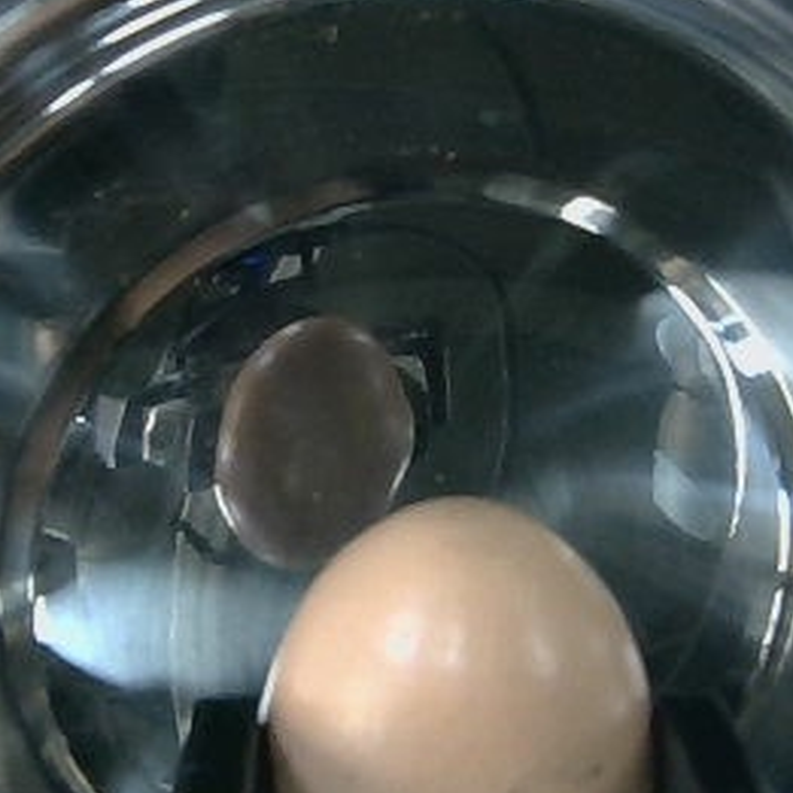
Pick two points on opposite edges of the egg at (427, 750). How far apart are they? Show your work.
Physical span ≈ 3.8 cm
Opposite edges: (271, 750), (648, 750)
Span in the image = 648 − 271 = 377 px
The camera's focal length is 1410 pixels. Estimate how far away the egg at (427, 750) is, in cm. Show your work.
Distance from the camera = focal length × physical span / span in the image = 1410 × 3.8 / 377 = 14.2 cm
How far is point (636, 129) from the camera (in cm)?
22.3
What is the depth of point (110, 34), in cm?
19.0
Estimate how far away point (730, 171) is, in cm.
22.3
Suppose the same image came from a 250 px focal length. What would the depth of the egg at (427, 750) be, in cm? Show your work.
Distance from the camera = focal length × physical span / span in the image = 250 × 3.8 / 377 = 2.5 cm
